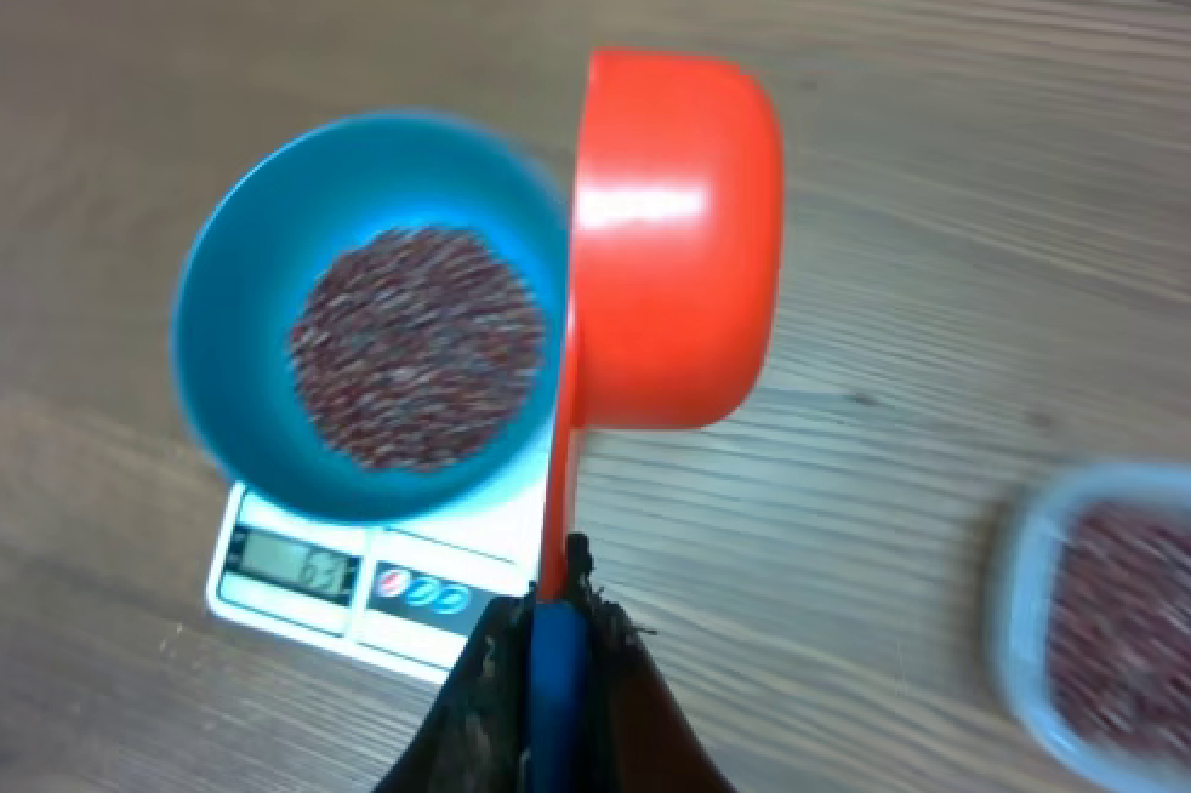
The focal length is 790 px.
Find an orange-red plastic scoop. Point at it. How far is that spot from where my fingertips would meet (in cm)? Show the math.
Where the fingertips would meet: pixel (576, 642), depth ≈ 9.5 cm
Orange-red plastic scoop: pixel (677, 183), depth ≈ 10.5 cm
Ahead = object depth - fingertip depth = 10.5 - 9.5 = 1.0 cm
Right of the fingertips ≈ 1.4 cm
Down from the fingertips ≈ -5.8 cm
Total distance = sqrt(ahead^2 + right^2 + down^2) = sqrt(1.0^2 + 1.4^2 + (-5.8)^2) = 6.0 cm
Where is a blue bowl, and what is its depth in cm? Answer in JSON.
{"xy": [394, 170], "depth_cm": 35.2}
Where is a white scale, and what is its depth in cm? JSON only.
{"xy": [367, 590], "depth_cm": 36.6}
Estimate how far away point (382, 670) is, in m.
0.37
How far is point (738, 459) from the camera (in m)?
0.38
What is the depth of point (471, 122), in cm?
43.8
